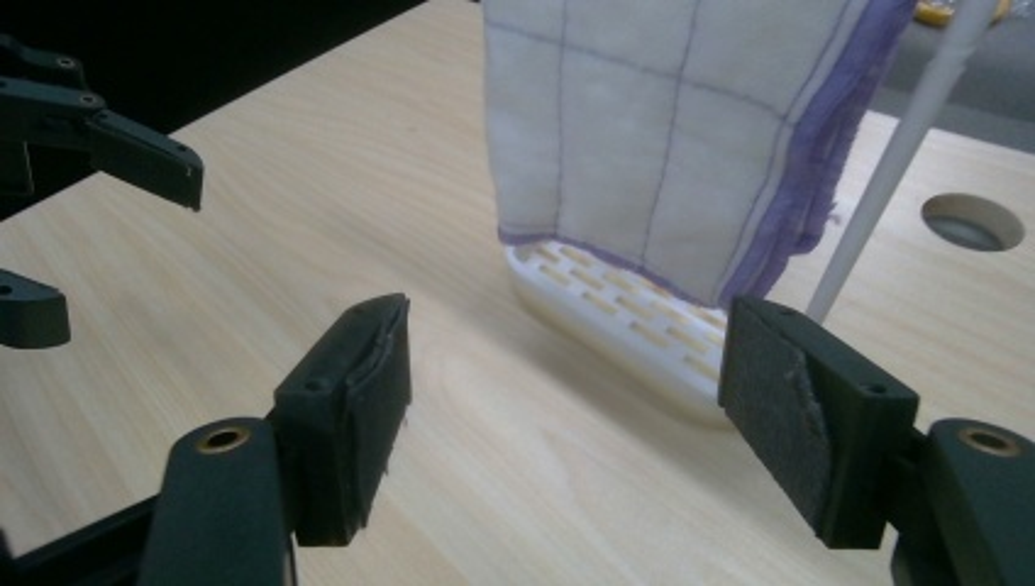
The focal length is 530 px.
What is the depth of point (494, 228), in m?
0.346
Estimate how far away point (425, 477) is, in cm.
24.4
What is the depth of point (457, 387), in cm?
27.3
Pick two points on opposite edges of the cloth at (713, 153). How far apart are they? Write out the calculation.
Actual span ~ 13.1 cm
Edge pixels: (489, 153), (845, 153)
Span in pixels = 845 - 489 = 356 px
